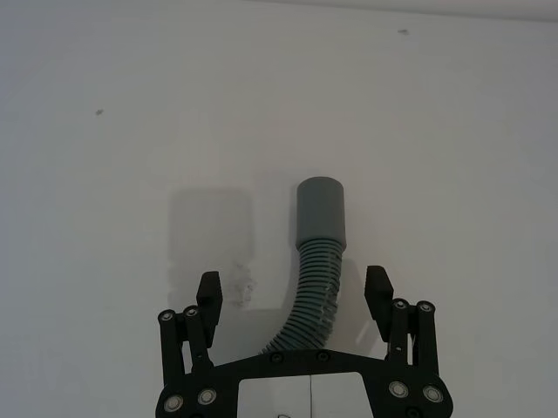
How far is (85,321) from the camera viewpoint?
0.19m

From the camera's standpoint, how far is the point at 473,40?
0.33 m

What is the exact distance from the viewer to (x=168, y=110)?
26.6 centimetres

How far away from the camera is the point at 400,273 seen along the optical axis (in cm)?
20.3

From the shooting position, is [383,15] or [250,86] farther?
[383,15]

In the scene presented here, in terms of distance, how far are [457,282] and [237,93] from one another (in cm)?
21.0

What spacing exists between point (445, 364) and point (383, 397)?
0.331ft

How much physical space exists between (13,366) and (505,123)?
1.207 feet

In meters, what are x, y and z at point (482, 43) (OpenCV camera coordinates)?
(0.196, -0.161, 0.330)

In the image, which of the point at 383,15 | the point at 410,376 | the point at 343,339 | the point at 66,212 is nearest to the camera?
the point at 410,376

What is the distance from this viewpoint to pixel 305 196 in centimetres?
20.1

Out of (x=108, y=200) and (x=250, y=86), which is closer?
(x=108, y=200)

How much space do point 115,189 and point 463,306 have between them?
229mm

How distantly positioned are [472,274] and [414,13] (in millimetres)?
288

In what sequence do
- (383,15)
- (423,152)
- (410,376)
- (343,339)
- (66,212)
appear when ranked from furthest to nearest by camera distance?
(383,15) > (423,152) > (66,212) > (343,339) > (410,376)

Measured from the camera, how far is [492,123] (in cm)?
27.5

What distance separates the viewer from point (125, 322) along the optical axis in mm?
185

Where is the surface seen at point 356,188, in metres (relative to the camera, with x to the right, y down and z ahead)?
(0.052, -0.014, 0.236)

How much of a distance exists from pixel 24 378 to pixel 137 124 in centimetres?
17.4

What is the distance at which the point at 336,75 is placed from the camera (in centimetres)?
29.2

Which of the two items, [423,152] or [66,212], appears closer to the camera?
[66,212]

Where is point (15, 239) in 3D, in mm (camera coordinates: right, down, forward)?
(-165, 19, 211)

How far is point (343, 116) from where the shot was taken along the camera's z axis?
10.58 inches
